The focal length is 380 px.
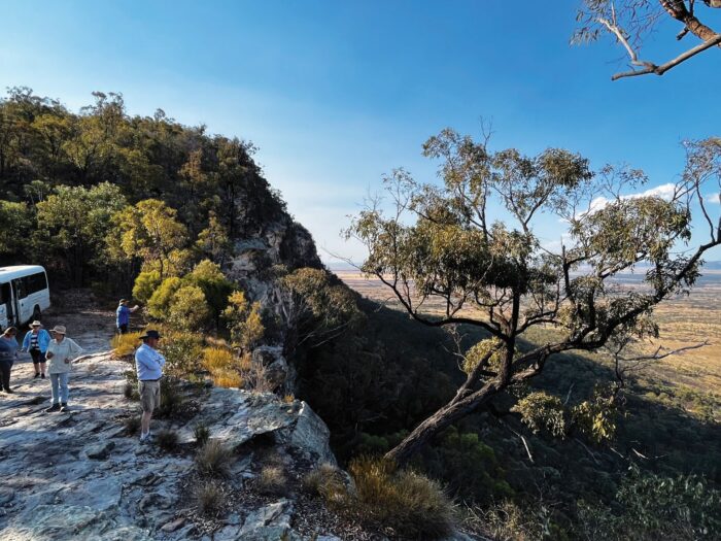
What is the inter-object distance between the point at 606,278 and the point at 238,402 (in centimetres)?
840

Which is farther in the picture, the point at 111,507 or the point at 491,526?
the point at 491,526

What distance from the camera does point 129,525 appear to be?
453cm

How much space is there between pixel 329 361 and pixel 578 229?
24479mm

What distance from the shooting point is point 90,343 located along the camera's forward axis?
13398 mm

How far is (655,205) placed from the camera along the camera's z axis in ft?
23.2

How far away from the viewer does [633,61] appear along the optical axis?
5223 millimetres

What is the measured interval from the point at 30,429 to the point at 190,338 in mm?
4007

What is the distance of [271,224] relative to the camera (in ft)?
131

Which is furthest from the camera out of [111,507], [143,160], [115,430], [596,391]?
[143,160]

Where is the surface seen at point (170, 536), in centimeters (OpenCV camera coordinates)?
(-221, 309, 446)

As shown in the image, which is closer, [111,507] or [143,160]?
[111,507]

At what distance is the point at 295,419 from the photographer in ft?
25.1

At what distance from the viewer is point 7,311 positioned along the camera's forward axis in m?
13.8

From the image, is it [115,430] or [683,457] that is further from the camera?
[683,457]

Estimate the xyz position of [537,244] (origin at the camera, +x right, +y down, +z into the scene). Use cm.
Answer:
(369, -54, 802)

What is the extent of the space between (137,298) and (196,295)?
16.0 feet

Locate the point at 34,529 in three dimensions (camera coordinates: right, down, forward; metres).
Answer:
(-3.67, 2.91, 4.32)

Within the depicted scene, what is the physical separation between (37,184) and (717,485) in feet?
233

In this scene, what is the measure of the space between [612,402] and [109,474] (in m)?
10.4

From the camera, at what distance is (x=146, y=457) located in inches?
240

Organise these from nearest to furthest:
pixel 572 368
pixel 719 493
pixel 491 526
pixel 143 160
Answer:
pixel 491 526 < pixel 719 493 < pixel 143 160 < pixel 572 368

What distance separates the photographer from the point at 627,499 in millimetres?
12375
